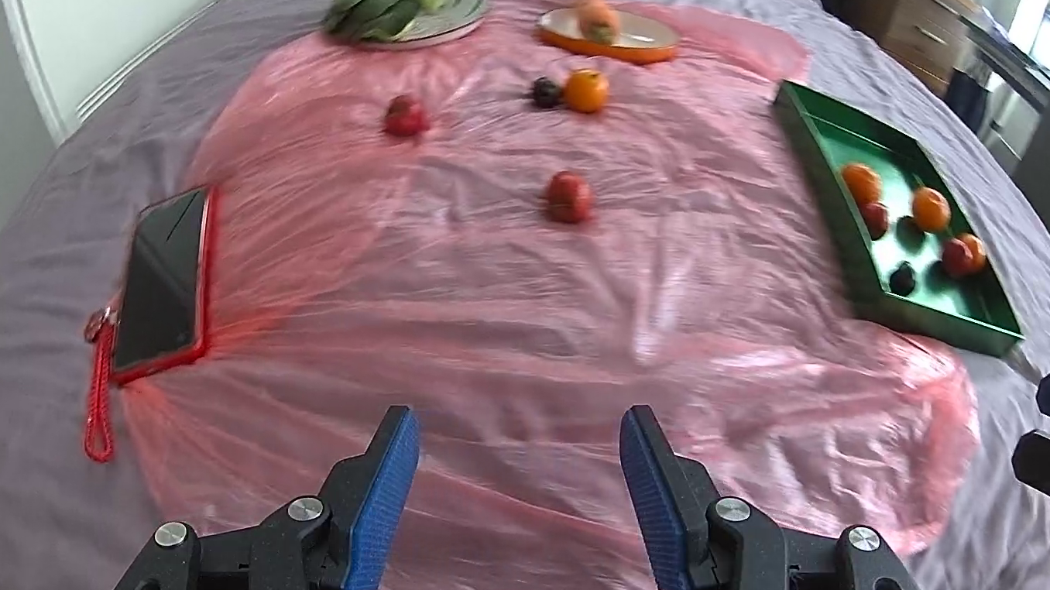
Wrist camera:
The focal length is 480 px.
If you pan a magnifier downward starting at the photo's top edge, which of the red fruit at (569, 196) or the carrot at (606, 28) does it pass over first?
Answer:
The carrot
Turn the image upside down: which of the carrot at (606, 28) or the red fruit at (569, 196) would now appear higher?
Answer:
The red fruit
Rotating the image by a half turn, which half holds the green tray at (811, 142), right or left?
Answer:
Left
If you stood where the camera is, facing the same way, which way, right or left, would you turn your head to look straight at the green tray at (811, 142)?
Answer:
Right
